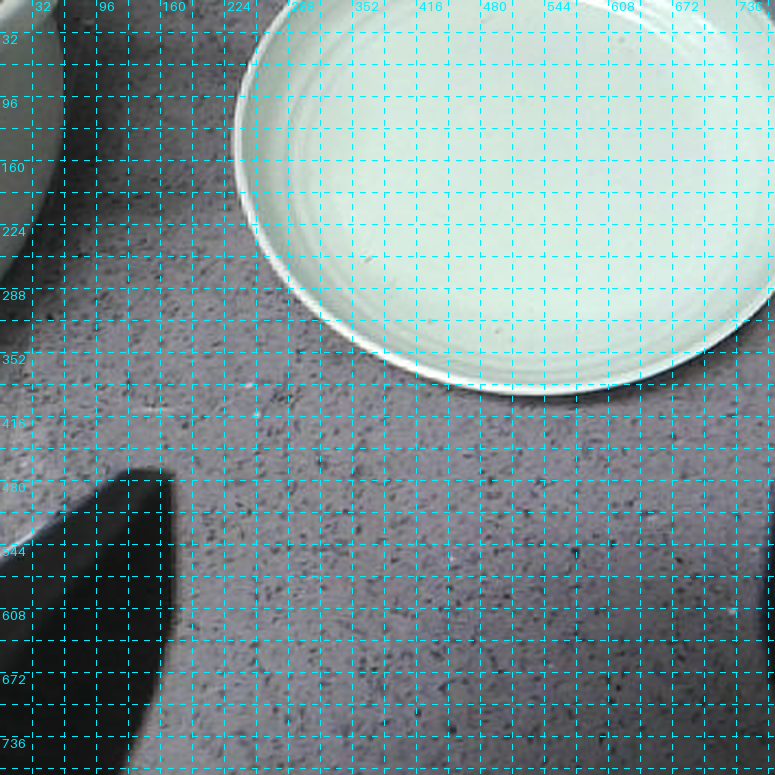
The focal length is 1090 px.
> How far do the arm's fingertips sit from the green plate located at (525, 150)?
28 centimeters
